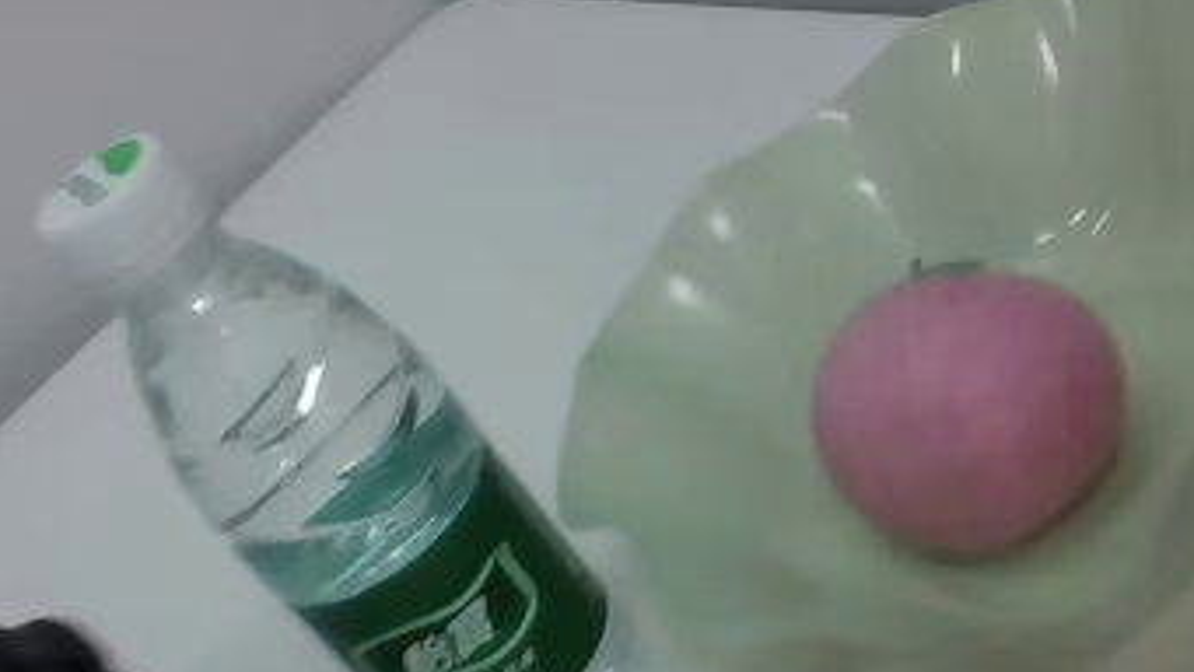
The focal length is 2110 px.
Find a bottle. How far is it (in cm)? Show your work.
Position in the image: (355, 516)
Endpoints: (243, 555), (441, 383)
Size in pixels = √((441 − 243)² + (555 − 383)²) = 262 px
Physical size ≈ 5.6 cm
Distance from the camera = focal length × physical size ÷ size in pixels = 2110 × 5.6 ÷ 262 = 45.1 cm
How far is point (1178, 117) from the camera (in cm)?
51.0
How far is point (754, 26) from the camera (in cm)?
73.6
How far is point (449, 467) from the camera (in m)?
0.452
